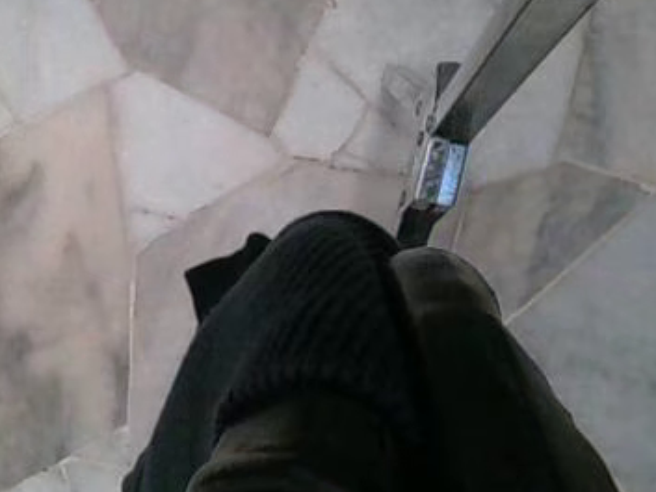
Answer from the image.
**Question:** What's the depth of point (374, 69) in this frame? Answer in a sentence.
**Answer:** The camera is separated from point (374, 69) by 77.5 cm.

**Question:** What's the depth of point (363, 12) in this frame? Answer in a sentence.
**Answer:** The camera is separated from point (363, 12) by 79.3 cm.

**Question:** What's the depth of point (104, 194) in this frame? Answer in a sentence.
**Answer:** The camera is separated from point (104, 194) by 71.0 cm.

